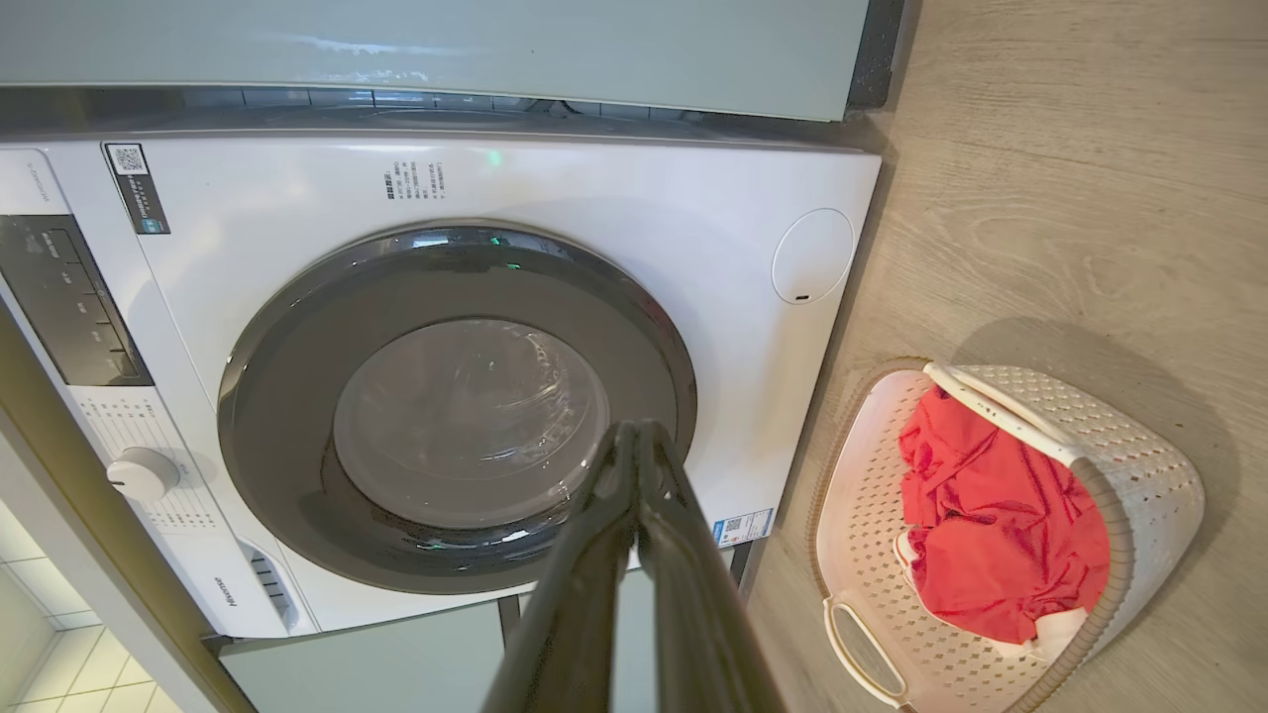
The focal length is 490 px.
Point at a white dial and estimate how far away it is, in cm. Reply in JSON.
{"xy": [143, 473], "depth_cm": 44.3}
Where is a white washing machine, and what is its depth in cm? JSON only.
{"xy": [354, 318], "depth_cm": 42.3}
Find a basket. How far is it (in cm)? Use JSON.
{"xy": [953, 676], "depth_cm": 41.0}
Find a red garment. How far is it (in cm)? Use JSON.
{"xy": [1010, 543], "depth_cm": 37.7}
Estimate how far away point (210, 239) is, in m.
0.388
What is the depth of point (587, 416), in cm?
58.5
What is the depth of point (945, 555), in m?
0.437
